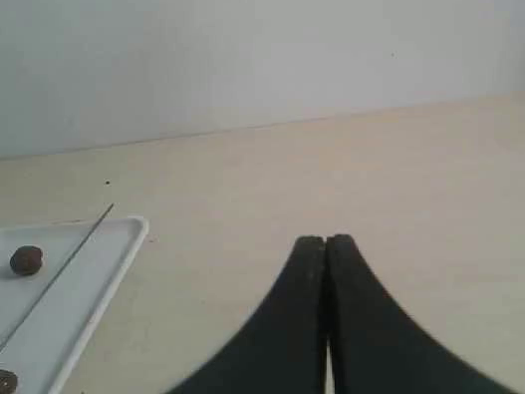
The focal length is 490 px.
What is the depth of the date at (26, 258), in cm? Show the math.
Physical size ≈ 2.7 cm
Edge pixels: (26, 245), (26, 275)
Size in the image = 275 - 245 = 30 px
Distance = focal length · physical size / size in the image = 490 · 2.7 / 30 = 44.1 cm
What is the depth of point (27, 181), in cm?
63.1
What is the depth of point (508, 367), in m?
0.312
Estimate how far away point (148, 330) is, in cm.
38.0
